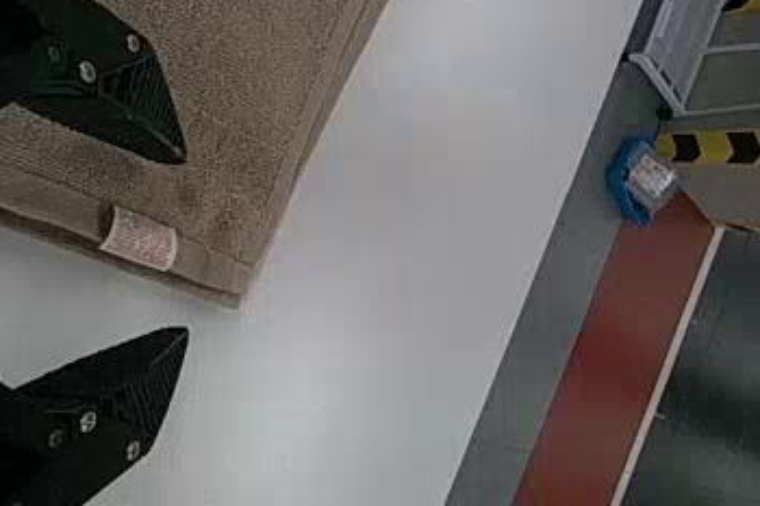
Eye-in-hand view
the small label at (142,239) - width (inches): 0.7
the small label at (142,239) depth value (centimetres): 18.9
